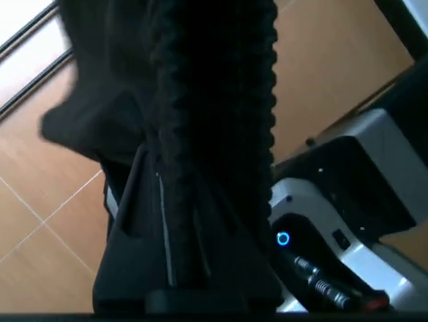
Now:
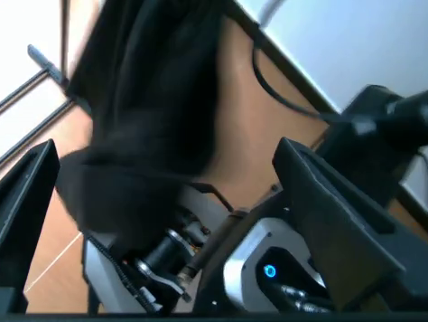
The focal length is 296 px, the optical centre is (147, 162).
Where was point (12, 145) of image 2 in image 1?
[44, 67]
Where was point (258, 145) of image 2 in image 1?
[318, 85]
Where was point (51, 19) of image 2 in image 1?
out of view
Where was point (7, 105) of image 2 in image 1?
[39, 23]
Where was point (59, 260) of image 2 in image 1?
[86, 187]
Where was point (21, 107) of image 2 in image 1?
[53, 26]
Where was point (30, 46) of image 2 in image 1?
out of view
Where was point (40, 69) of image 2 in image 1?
out of view
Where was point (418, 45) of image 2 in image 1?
out of view
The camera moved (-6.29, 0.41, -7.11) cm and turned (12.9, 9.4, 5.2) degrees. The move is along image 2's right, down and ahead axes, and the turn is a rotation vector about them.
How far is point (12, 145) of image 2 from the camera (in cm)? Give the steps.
Same point in image 1: (44, 67)
Lens distortion: small
Corrected for the turn = (44, 67) rotated by (-12.9, -9.4, -5.2) degrees = (-14, 144)
Shift in x = -14 − 12 = -26 px
Pixels from centre = -14 − 147 = -161 px
Depth = (focal length × move right − pixels from centre × move ahead) / shift = (296 × (-6.29) − (-161) × (-7.11)) / (-26) = (-1861.84 − 1144.71) / (-26) = -3006.55 / (-26) = 115.6 cm
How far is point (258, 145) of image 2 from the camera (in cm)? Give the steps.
Same point in image 1: (318, 85)
Lens distortion: small
Corrected for the turn = (318, 85) rotated by (-12.9, -9.4, -5.2) degrees = (250, 145)
Shift in x = 250 − 258 = -8 px, too small to triangulate
Depth ≈ 148.8 cm
